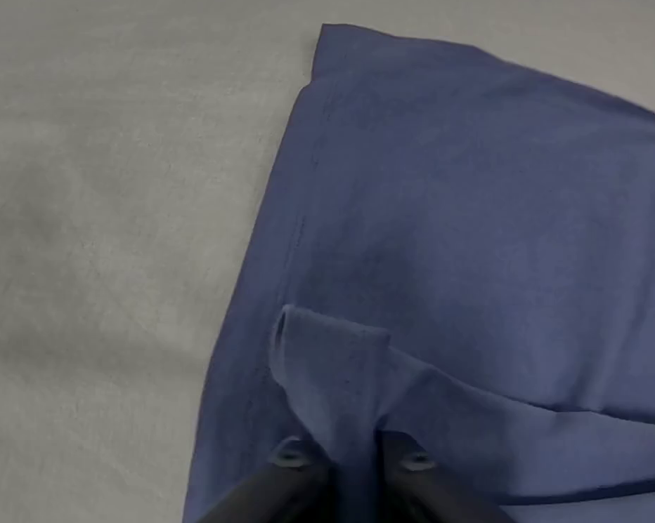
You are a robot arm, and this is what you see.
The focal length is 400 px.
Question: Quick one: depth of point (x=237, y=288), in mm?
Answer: 145 mm or so.

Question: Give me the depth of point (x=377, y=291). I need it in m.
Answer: About 0.157 m.

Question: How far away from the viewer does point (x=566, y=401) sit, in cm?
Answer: Looks like 13.6 cm.

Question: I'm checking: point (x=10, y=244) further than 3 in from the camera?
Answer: yes

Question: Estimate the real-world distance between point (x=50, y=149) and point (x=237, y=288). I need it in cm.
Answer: About 15.6 cm apart.

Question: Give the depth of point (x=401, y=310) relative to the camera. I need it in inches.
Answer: That's 6.0 in.

